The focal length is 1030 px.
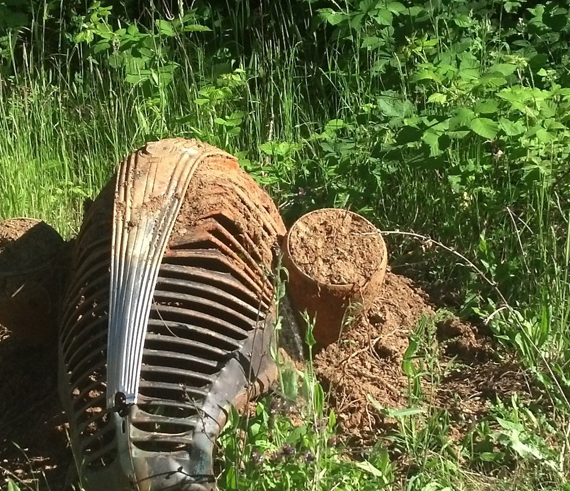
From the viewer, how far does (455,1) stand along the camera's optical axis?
4.69 m

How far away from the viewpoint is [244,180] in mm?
3373

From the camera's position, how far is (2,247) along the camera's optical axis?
352 centimetres

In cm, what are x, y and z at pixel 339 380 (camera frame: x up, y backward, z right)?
(-44, -335, 18)

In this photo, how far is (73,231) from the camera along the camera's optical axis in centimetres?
446

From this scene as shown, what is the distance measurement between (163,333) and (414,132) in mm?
1348

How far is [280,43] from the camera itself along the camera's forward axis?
18.0ft

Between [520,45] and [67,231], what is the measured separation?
217cm

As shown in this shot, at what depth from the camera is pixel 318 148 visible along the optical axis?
4.68 m

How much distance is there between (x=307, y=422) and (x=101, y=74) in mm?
2952

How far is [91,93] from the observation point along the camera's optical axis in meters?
5.24

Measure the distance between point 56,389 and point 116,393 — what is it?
2.57 ft

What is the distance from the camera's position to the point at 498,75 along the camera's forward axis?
378 centimetres

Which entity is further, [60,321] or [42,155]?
[42,155]

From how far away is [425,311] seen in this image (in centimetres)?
364

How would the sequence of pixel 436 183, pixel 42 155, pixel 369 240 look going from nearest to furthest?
pixel 369 240 < pixel 436 183 < pixel 42 155

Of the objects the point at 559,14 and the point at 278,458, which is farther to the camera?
the point at 559,14

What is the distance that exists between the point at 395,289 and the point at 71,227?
61.3 inches

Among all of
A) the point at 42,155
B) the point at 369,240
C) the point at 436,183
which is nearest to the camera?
the point at 369,240

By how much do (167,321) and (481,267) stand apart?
1365 mm

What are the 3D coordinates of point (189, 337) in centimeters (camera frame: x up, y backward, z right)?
(-27, -299, -28)

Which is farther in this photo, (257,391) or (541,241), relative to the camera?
(541,241)

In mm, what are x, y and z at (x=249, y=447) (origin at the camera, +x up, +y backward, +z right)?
(-555, -2820, -98)
